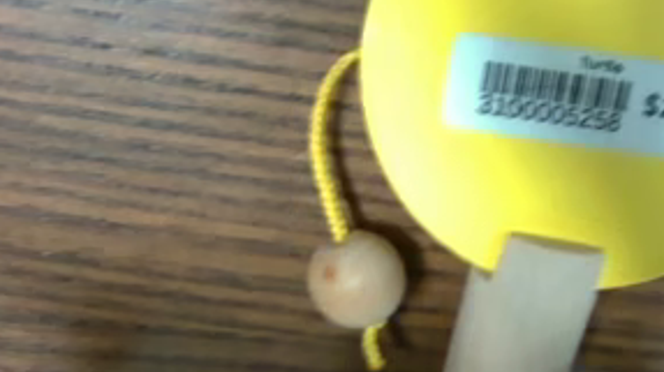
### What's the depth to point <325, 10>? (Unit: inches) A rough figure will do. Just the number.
3

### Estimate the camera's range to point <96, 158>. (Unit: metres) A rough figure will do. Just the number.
0.09

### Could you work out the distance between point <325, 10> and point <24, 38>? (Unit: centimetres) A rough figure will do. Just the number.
3

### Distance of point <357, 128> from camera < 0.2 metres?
Yep

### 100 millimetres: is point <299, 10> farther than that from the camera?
Nope

